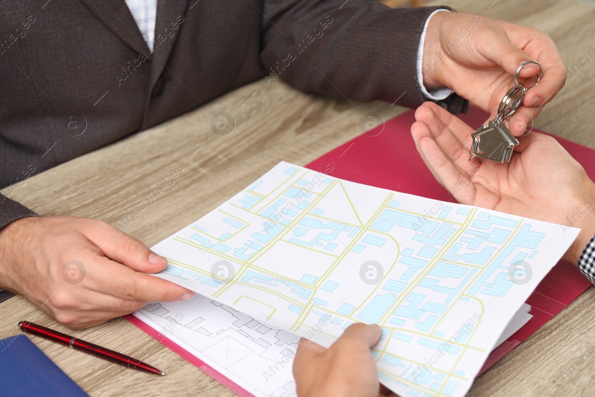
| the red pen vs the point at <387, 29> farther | The point at <387, 29>. |
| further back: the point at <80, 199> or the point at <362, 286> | The point at <80, 199>. |
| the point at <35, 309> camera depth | 51 centimetres. |
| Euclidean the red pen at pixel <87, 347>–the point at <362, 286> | 21 centimetres. |
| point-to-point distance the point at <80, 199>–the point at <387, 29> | 35 centimetres. |
